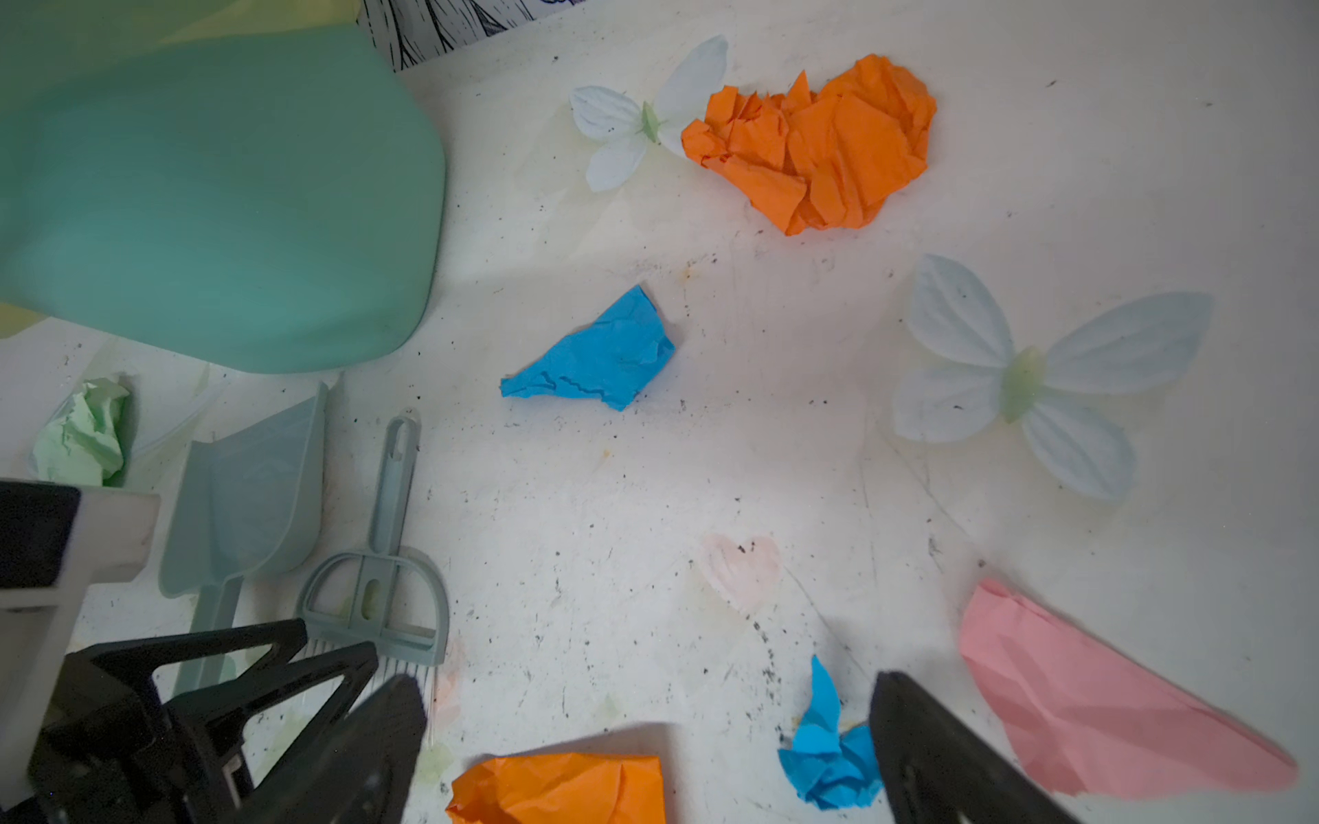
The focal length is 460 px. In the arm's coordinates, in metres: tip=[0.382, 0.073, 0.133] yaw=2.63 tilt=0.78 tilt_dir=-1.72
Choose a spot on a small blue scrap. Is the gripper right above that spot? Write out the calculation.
Small blue scrap: at (602, 364)
Going straight down, the gripper lands at: (733, 625)
Gap right in the picture ≈ -0.063 m
Gap up in the picture ≈ 0.122 m
Picture right, in the arm's axes = (cos(yaw), sin(yaw)) = (cos(2.63), sin(2.63)) = (-0.872, 0.490)
Picture up, in the arm's axes = (-sin(yaw), cos(yaw)) = (-0.490, -0.872)
Move = gap right · picture right + gap up · picture up = -0.063 · (-0.872, 0.490) + 0.122 · (-0.490, -0.872) = (-0.005, -0.137) m
New position = tip + move = (0.382, 0.073) + (-0.005, -0.137) = (0.377, -0.064) m
Length of the move = √((-0.005)² + (-0.137)²) = 0.137 m
Lined up (within 0.02 m)? 0.137 ≥ 0.02, so no
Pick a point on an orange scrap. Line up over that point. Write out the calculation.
Orange scrap: at (817, 156)
Going straight down, the gripper lands at: (733, 625)
Gap right in the picture ≈ 0.055 m
Gap up in the picture ≈ 0.210 m
Picture right, in the arm's axes = (cos(yaw), sin(yaw)) = (cos(2.63), sin(2.63)) = (-0.872, 0.490)
Picture up, in the arm's axes = (-sin(yaw), cos(yaw)) = (-0.490, -0.872)
Move = gap right · picture right + gap up · picture up = 0.055 · (-0.872, 0.490) + 0.210 · (-0.490, -0.872) = (-0.151, -0.156) m
New position = tip + move = (0.382, 0.073) + (-0.151, -0.156) = (0.231, -0.083) m
Length of the move = √((-0.151)² + (-0.156)²) = 0.217 m
Lined up to begin with (within 0.02 m)? 0.217 ≥ 0.02, so no
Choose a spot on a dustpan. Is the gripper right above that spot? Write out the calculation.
Dustpan: at (244, 527)
Going straight down, the gripper lands at: (733, 625)
Gap right in the picture ≈ -0.332 m
Gap up in the picture ≈ 0.051 m
Picture right, in the arm's axes = (cos(yaw), sin(yaw)) = (cos(2.63), sin(2.63)) = (-0.872, 0.490)
Picture up, in the arm's axes = (-sin(yaw), cos(yaw)) = (-0.490, -0.872)
Move = gap right · picture right + gap up · picture up = -0.332 · (-0.872, 0.490) + 0.051 · (-0.490, -0.872) = (0.265, -0.207) m
New position = tip + move = (0.382, 0.073) + (0.265, -0.207) = (0.647, -0.134) m
Length of the move = √(0.265² + (-0.207)²) = 0.336 m
Lined up (within 0.02 m)? 0.336 ≥ 0.02, so no
